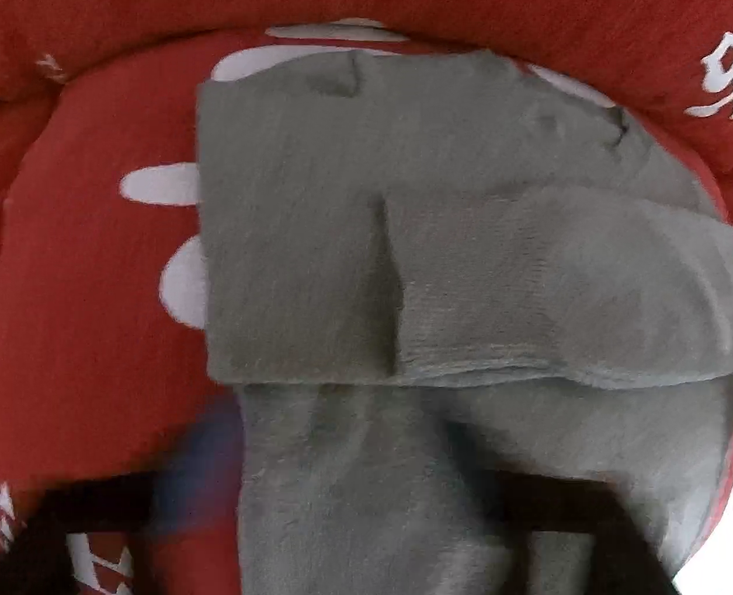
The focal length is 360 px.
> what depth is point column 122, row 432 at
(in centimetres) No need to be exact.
approx. 12 centimetres
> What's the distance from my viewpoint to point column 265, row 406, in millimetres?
approx. 136 millimetres
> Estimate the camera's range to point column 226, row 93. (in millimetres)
approx. 159 millimetres
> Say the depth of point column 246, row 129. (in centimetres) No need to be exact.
approx. 16 centimetres
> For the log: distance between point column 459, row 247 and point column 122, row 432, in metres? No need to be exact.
approx. 0.17 metres
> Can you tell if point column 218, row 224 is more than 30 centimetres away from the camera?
no
